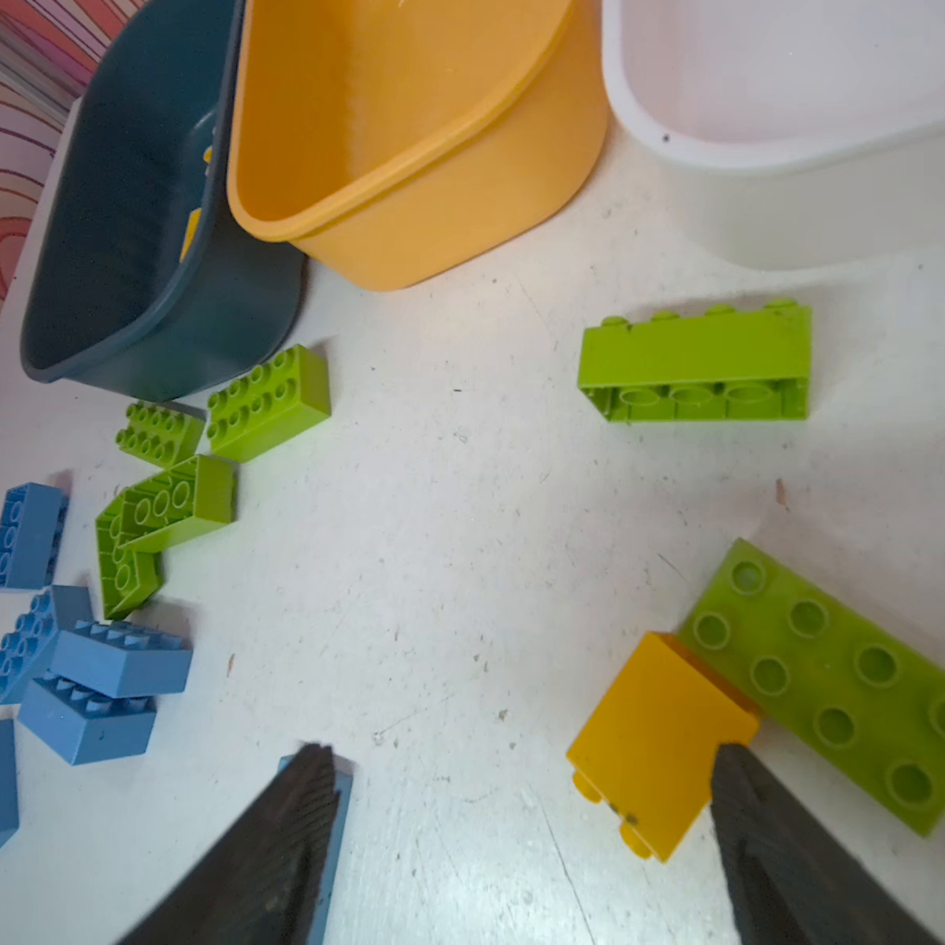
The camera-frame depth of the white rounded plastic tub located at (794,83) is 0.186 meters.
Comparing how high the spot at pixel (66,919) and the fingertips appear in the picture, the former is lower.
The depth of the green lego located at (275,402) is 0.253 meters.
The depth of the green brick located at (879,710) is 0.121 meters.
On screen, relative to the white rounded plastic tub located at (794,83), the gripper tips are lower.
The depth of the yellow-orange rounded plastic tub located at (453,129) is 0.167 meters.
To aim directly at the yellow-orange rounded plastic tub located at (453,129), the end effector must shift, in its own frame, up.
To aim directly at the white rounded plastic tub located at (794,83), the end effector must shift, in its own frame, up.
